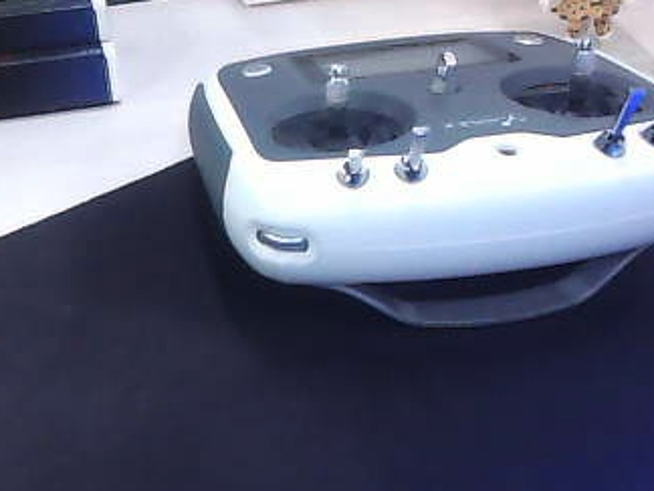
Depth reading at the white remote controller @ (x=457, y=152), in cm? A rough figure will do. -> 30 centimetres
Tell me the distance from the viewpoint to pixel (x=648, y=91). Answer in cm. A rough figure will do. -> 35 centimetres
How do pixel (x=404, y=166) and pixel (x=188, y=237) compare, which is closer to the camera? -> Pixel (x=404, y=166)
Estimate, in the real 3D scene, the distance from pixel (x=404, y=166) to the white remote controller @ (x=457, y=152). Answer in cm. A rough figure will do. -> 2 centimetres
Quick sanity check: pixel (x=426, y=390) more than 70 centimetres out from the camera? Yes or no? -> No
please estimate depth for pixel (x=110, y=471)
Answer in cm. A rough figure will do. -> 26 centimetres
need distance pixel (x=648, y=91) to pixel (x=110, y=471)
Answer in cm. A rough figure will do. -> 23 centimetres
